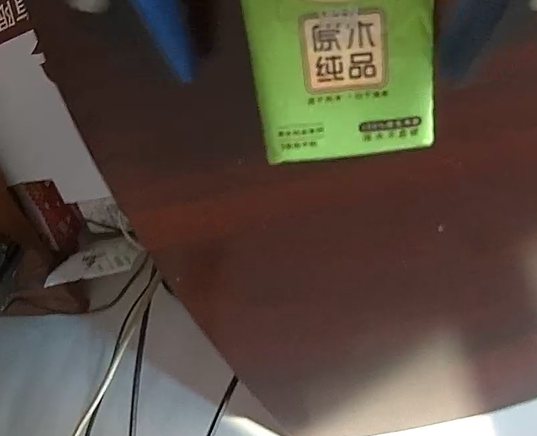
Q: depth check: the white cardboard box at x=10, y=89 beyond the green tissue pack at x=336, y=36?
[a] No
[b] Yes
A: [b]
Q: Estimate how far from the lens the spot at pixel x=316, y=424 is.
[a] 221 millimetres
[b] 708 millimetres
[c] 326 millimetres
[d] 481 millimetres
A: [c]
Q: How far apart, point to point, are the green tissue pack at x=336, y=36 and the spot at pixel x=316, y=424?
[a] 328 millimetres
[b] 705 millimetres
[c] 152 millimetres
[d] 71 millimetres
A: [a]
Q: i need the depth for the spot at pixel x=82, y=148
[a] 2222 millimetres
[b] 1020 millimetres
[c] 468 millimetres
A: [c]
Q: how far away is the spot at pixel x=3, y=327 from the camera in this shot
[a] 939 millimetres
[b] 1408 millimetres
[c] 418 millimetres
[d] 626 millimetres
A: [d]
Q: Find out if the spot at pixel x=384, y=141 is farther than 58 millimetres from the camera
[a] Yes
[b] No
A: [a]
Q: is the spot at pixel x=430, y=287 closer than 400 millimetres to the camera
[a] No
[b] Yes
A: [b]
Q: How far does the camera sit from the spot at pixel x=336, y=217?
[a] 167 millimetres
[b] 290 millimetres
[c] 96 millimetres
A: [a]
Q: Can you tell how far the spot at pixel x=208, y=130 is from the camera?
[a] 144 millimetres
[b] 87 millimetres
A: [a]
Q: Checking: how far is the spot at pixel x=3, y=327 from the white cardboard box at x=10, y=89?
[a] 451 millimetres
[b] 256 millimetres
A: [a]
